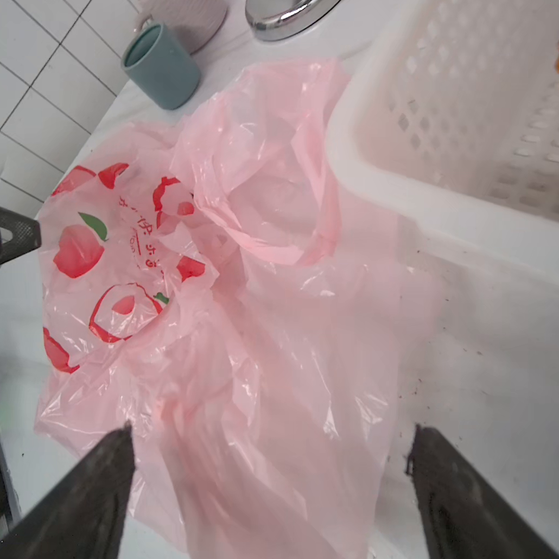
With respect to the white perforated basket near (460, 139), the fingertips show up on the left side of the frame.
toward the grey-blue cup, the camera-relative depth direction for the white perforated basket near (460, 139): farther
To sit at the horizontal centre of the frame, the grey-blue cup should move right.
